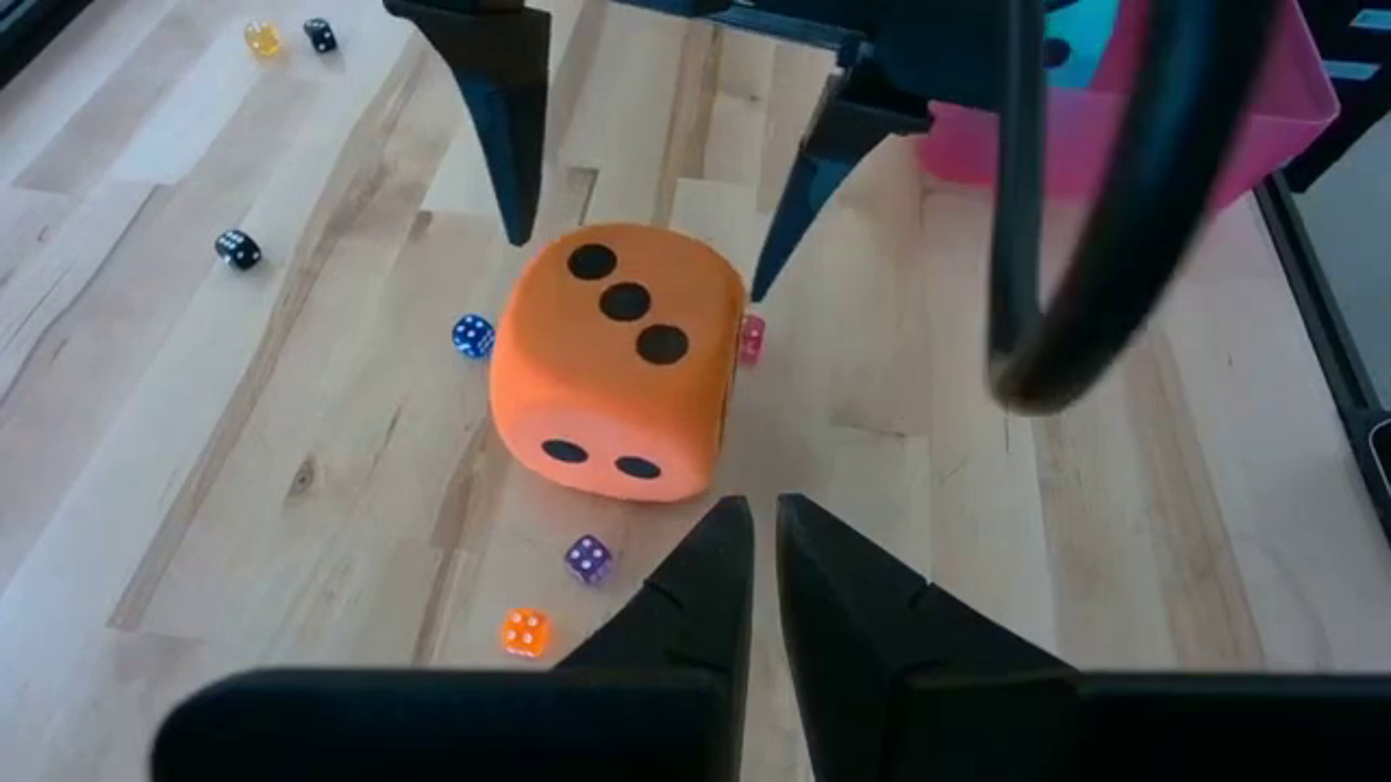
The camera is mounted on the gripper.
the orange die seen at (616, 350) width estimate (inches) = 3.1
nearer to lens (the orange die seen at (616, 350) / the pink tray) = orange die
